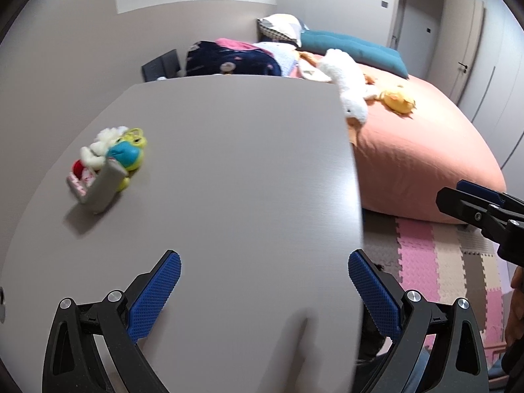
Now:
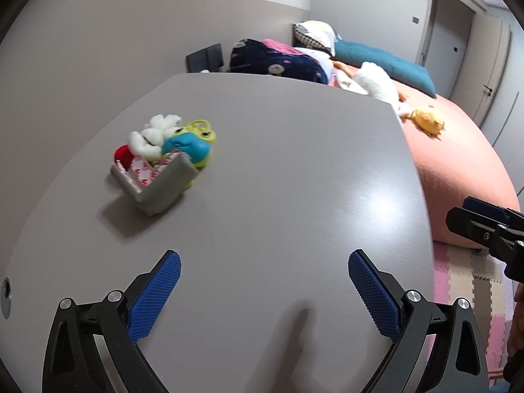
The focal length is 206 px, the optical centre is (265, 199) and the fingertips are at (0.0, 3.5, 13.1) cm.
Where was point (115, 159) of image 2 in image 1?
[72, 171]
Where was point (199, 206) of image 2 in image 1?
[135, 204]
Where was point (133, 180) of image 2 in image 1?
[82, 186]
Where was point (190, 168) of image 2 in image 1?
[119, 171]
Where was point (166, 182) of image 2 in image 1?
[101, 186]
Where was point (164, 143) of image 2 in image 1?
[107, 152]
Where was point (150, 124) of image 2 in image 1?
[98, 138]
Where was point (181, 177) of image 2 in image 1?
[112, 180]
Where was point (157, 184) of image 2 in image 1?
[94, 188]
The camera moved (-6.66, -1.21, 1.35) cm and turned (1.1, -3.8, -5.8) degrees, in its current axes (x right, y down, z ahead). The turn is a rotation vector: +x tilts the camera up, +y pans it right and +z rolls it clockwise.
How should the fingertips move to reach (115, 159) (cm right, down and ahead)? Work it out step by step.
Match in image 1: (72, 171)
Lens distortion: too large to triangulate
Estimated depth ≈ 17.5 cm
Right of the camera ≈ -16.3 cm
Down from the camera ≈ -4.4 cm
Offset = (right, down, depth) - fingertips = (-16.3, -4.4, 17.5) - (0.0, 3.5, 13.1) = (-16.3, -7.9, 4.4) cm
Between the fingers? no
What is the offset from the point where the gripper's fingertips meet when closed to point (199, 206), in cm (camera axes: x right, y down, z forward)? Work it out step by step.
Match in image 1: (135, 204)
Lens distortion: too large to triangulate
Estimated depth ≈ 16.9 cm
Right of the camera ≈ -5.6 cm
Down from the camera ≈ 0.6 cm
Offset = (right, down, depth) - fingertips = (-5.6, 0.6, 16.9) - (0.0, 3.5, 13.1) = (-5.6, -2.9, 3.8) cm
Between the fingers? no
